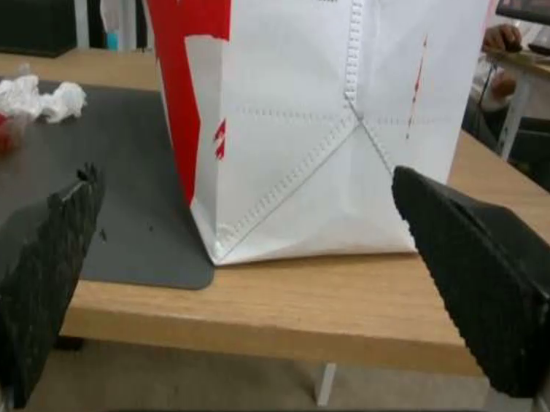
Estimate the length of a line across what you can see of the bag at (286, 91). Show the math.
Actual size ≈ 24.7 cm
Edges: (163, 91), (468, 91)
Size in pixels = 468 − 163 = 305 px
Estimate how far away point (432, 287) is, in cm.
29.2
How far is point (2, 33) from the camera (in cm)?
72.9
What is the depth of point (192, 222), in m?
0.340
